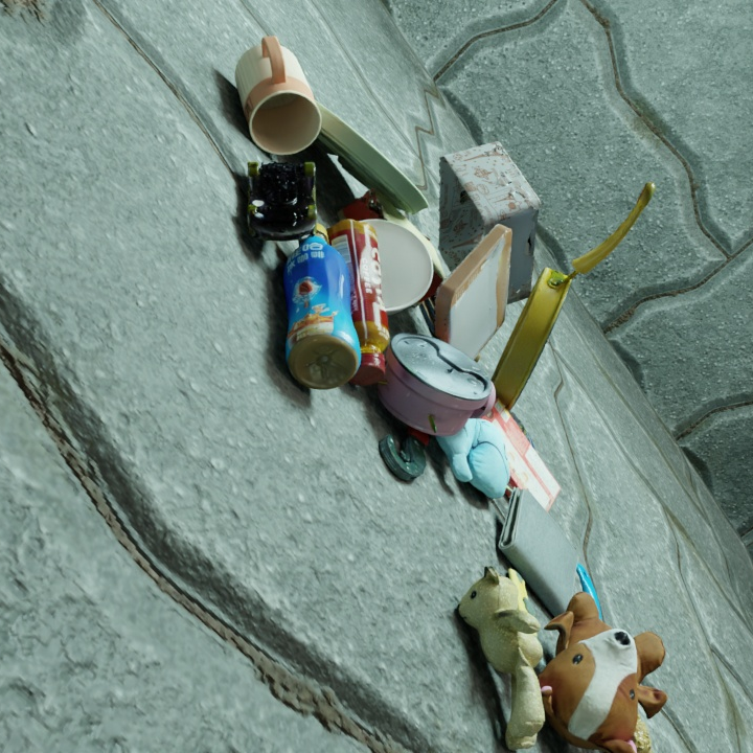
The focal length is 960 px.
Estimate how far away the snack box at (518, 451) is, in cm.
122.5
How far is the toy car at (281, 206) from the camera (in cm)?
95.9
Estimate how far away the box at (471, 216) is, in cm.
115.5
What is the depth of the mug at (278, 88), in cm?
109.6
